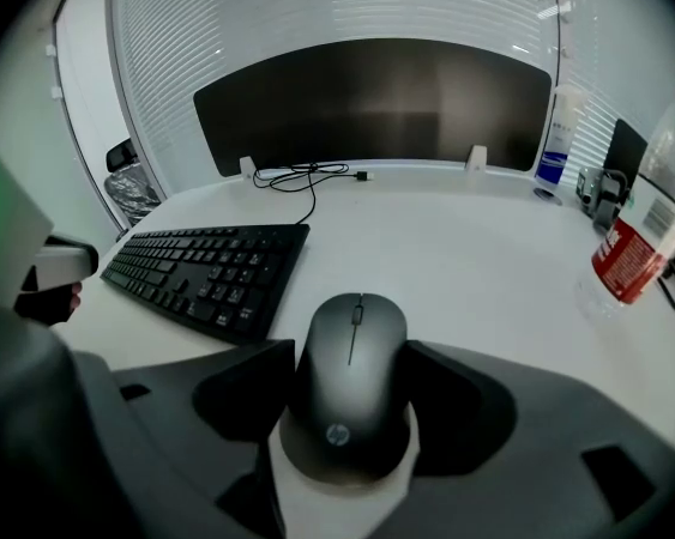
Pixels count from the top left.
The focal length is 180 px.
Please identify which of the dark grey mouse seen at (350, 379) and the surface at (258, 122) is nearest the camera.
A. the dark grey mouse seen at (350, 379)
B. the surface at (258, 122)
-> A
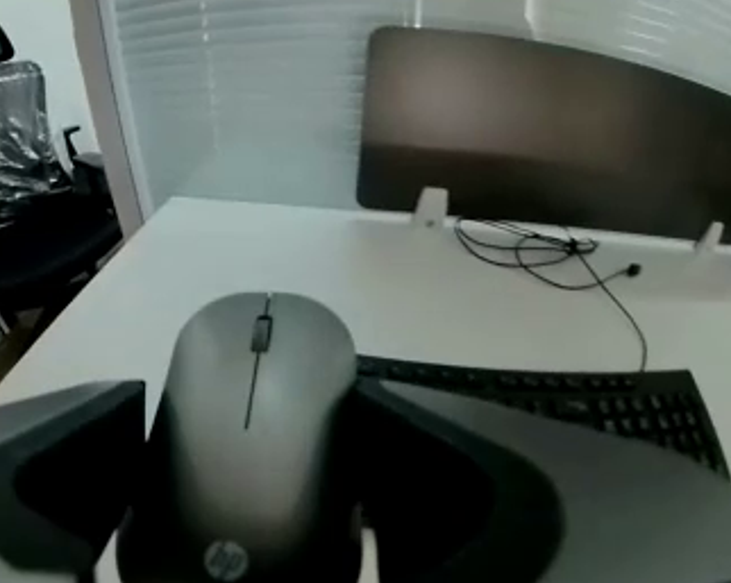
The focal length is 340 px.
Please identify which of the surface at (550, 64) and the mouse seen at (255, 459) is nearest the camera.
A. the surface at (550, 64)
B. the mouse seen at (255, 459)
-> B
